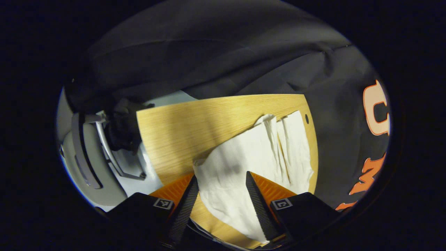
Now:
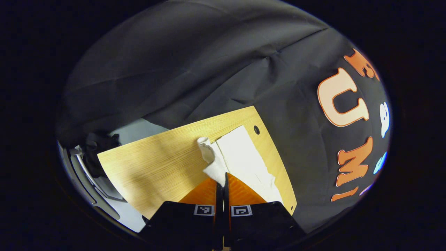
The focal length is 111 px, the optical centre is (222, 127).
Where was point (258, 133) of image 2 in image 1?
[307, 122]
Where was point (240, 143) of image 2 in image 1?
[298, 128]
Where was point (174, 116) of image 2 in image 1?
[217, 93]
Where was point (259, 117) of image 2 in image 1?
[308, 107]
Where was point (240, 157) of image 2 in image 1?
[297, 142]
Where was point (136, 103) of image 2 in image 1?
[181, 73]
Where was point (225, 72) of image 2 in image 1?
[283, 55]
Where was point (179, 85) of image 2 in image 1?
[234, 60]
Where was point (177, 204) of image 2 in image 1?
on the gripper
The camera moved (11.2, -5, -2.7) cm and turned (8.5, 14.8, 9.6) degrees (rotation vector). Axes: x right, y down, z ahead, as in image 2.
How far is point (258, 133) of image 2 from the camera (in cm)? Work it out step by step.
Match in image 1: (307, 122)
Lens distortion: too large to triangulate
Estimated depth: about 58.2 cm
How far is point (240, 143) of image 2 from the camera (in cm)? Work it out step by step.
Match in image 1: (298, 128)
Lens distortion: too large to triangulate
Estimated depth: about 43.2 cm
